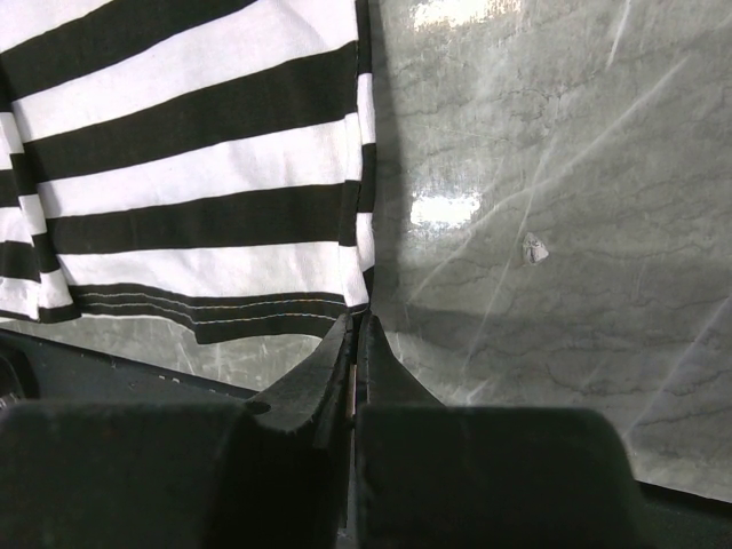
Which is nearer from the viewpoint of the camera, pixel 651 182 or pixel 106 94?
pixel 651 182

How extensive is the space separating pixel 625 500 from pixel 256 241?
15.3 centimetres

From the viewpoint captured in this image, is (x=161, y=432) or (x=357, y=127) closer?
(x=161, y=432)

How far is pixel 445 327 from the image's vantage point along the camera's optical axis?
0.15 metres

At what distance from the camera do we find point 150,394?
24.9 centimetres

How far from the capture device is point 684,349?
11.7 cm

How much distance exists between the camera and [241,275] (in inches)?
6.90

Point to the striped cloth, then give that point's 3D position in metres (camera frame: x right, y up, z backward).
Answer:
(196, 150), at (-0.068, 0.046, -0.169)

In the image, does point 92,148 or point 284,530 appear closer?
point 284,530

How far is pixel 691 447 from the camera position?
125 millimetres

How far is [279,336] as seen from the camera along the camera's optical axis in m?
0.19

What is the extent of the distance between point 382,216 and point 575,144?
6.0cm

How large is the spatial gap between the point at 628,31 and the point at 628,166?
3.0 centimetres

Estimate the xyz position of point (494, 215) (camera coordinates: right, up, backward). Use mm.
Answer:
(34, 16, -128)

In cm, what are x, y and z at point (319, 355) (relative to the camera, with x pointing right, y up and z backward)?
(-1.3, -2.0, -10.7)

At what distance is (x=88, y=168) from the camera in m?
0.20

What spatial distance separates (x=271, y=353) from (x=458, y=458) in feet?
0.56

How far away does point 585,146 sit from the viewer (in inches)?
4.40
